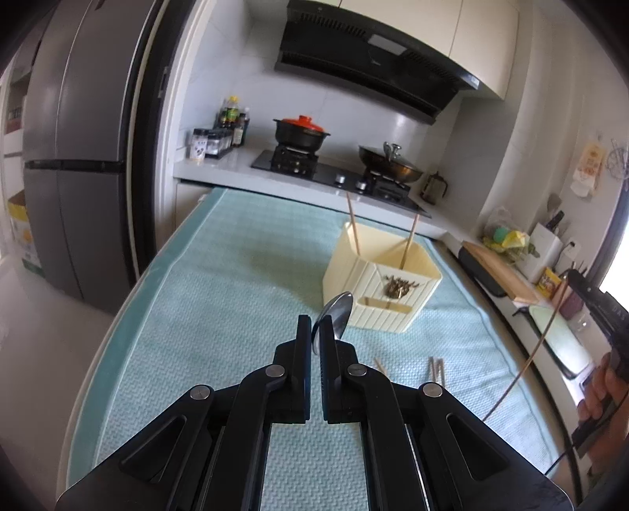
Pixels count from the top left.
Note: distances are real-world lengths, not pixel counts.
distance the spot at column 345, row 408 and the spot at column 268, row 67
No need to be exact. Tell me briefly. Just about 1.35 metres.
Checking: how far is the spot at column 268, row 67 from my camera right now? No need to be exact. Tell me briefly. Somewhere near 0.93 metres.
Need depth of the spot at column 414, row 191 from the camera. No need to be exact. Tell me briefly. 1.34 metres, roughly.
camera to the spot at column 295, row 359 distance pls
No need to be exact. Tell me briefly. 0.08 metres.
